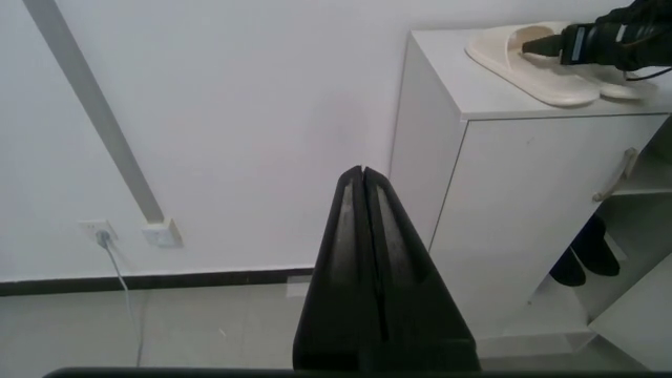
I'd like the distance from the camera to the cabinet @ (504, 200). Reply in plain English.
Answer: It's roughly 44 cm from the lens.
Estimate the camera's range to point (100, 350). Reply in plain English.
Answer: Looks like 91 cm.
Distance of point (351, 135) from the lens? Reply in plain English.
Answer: Somewhere near 69 cm.
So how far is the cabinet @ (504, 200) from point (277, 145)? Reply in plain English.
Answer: I'd say 43 cm.
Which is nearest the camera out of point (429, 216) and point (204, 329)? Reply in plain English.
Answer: I'd say point (429, 216).
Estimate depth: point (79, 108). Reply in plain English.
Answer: Approximately 62 cm.
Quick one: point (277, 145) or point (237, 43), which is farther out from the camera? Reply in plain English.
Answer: Point (277, 145) is deeper.
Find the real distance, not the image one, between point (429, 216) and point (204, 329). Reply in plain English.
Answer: Roughly 75 cm in a straight line.
